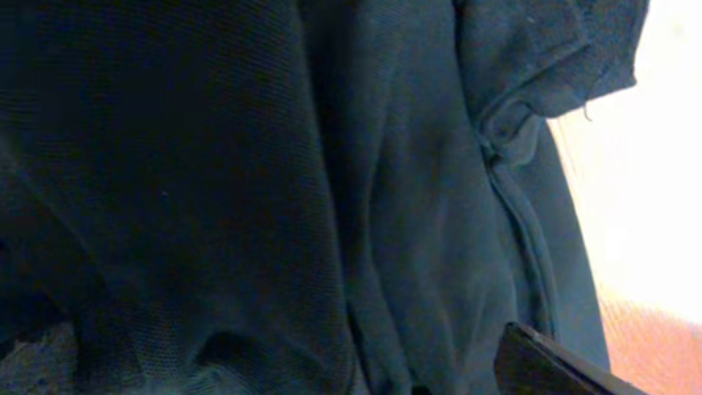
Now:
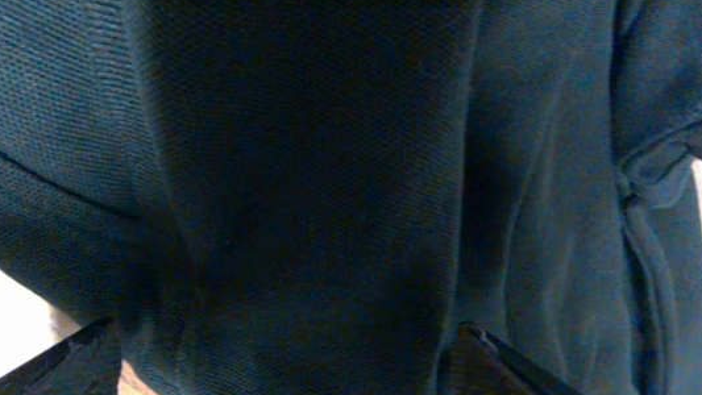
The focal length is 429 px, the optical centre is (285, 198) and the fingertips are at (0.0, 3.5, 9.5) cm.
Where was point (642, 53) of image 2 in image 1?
[477, 18]
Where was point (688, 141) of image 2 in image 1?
[525, 99]
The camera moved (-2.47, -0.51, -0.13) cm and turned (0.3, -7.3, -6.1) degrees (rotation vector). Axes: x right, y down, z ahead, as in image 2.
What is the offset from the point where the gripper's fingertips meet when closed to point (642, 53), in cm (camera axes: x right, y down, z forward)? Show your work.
Match in image 1: (477, 18)
Lens distortion: small
Corrected for the turn = (477, 18) rotated by (-0.3, 7.3, 6.1) degrees = (566, 34)
Shift in x = 566 − 642 = -76 px
Pixels from centre = 566 − 285 = 281 px
Depth = (focal length × move right − pixels from centre × move ahead) / shift = (429 × (-2.47) − 281 × (-0.13)) / (-76) = (-1059.63 − (-36.53)) / (-76) = -1023.1 / (-76) = 13.5 cm
Right of the camera ≈ 11.4 cm
Down from the camera ≈ -4.6 cm
From the fingertips = (right, down, depth) − fingertips = (11.4, -4.6, 13.5) − (0.0, 3.5, 9.5) = (11.4, -8.1, 4.0) cm
Would the fingertips close on that exact spot? no
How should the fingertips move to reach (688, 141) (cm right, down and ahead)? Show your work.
Match in image 1: (525, 99)
Lens distortion: small
Corrected for the turn = (525, 99) rotated by (-0.3, 7.3, 6.1) degrees = (613, 124)
Shift in x = 613 − 688 = -75 px
Pixels from centre = 613 − 285 = 328 px
Depth = (focal length × move right − pixels from centre × move ahead) / shift = (429 × (-2.47) − 328 × (-0.13)) / (-75) = (-1059.63 − (-42.64)) / (-75) = -1016.99 / (-75) = 13.6 cm
Right of the camera = (x − centre x) × depth / focal length = (688 − 285) × 13.6 / 429 = 12.8 cm
Down from the camera = (y − centre y) × depth / focal length = (141 − 198) × 13.6 / 429 = -1.8 cm
From the fingertips = (right, down, depth) − fingertips = (12.8, -1.8, 13.6) − (0.0, 3.5, 9.5) = (12.8, -5.3, 4.1) cm
Would the fingertips close on that exact spot? no
